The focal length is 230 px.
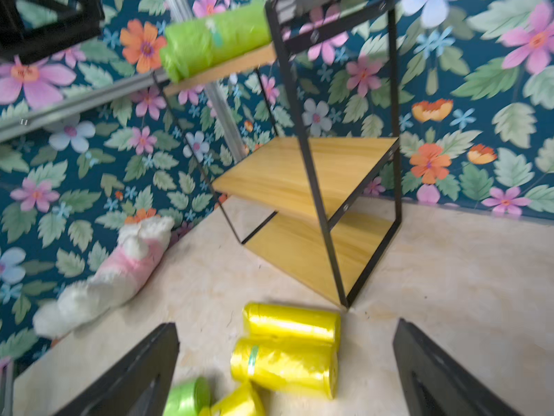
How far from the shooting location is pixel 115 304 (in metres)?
0.486

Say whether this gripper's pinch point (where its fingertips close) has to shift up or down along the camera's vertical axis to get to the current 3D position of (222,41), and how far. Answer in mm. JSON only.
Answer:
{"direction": "up", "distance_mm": 237}

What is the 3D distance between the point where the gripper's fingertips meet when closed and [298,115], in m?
0.164

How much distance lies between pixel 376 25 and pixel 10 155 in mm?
746

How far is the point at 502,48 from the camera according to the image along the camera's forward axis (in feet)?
1.052

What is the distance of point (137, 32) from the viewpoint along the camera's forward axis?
58.5 cm

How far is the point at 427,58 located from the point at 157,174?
68.7 centimetres

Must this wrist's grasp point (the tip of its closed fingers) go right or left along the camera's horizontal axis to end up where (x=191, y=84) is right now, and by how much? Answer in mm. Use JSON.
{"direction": "left", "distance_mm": 110}

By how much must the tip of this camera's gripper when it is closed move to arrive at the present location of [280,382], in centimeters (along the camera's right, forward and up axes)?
(0.2, 18.7, -14.6)

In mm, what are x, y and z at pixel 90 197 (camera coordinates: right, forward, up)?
(-463, 581, 24)

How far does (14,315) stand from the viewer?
0.519m

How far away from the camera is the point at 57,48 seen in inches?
8.28

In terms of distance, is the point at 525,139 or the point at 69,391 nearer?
the point at 525,139

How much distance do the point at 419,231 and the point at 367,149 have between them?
19.2 centimetres

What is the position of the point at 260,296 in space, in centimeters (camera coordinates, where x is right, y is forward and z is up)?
(-3.0, 44.0, -15.4)

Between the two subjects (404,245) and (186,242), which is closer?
(404,245)

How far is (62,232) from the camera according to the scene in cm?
55.6

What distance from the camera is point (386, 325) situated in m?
0.332

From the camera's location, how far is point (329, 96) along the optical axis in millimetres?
531

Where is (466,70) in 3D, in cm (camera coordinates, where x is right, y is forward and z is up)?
(29.9, 35.7, 20.2)

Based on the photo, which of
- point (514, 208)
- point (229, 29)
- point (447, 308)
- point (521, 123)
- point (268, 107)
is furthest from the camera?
point (268, 107)

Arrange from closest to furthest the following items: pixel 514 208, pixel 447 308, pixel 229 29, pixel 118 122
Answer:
1. pixel 229 29
2. pixel 447 308
3. pixel 514 208
4. pixel 118 122

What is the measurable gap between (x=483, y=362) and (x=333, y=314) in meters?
0.171

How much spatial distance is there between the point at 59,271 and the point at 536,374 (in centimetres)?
85.8

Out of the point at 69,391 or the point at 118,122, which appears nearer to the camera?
the point at 69,391

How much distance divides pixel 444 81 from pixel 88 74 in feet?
2.412

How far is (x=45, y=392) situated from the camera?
0.434 meters
